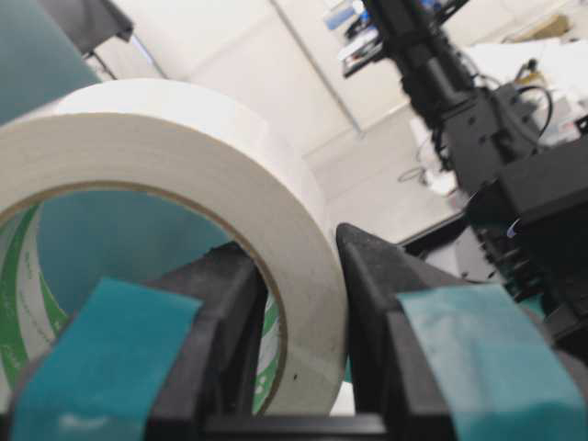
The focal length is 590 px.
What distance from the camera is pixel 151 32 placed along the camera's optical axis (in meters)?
3.772

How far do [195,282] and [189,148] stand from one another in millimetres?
27

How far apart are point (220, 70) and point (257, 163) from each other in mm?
3801

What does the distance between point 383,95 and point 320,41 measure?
0.509m

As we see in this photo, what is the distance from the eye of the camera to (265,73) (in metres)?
3.736

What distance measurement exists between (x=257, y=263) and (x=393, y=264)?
0.091 ft

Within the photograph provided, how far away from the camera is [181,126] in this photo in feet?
0.367

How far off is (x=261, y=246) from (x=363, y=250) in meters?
0.021

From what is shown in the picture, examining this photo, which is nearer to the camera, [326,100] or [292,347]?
[292,347]

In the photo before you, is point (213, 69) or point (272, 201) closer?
point (272, 201)

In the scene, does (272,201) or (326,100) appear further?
(326,100)

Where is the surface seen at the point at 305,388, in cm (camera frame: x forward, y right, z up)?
(13.8, 0.5, -4.0)

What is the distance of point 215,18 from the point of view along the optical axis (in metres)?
3.651

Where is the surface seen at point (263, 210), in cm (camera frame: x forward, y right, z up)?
(11.9, -0.4, 0.1)

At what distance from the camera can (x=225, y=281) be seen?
103 mm

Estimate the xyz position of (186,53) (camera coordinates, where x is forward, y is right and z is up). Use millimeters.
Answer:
(3779, -635, 1054)

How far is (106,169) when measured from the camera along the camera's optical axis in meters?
0.116

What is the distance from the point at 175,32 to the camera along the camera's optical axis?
3737mm

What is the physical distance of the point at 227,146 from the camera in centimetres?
11.3

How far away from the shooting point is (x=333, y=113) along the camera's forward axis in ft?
12.299

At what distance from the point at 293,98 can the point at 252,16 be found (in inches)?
22.33
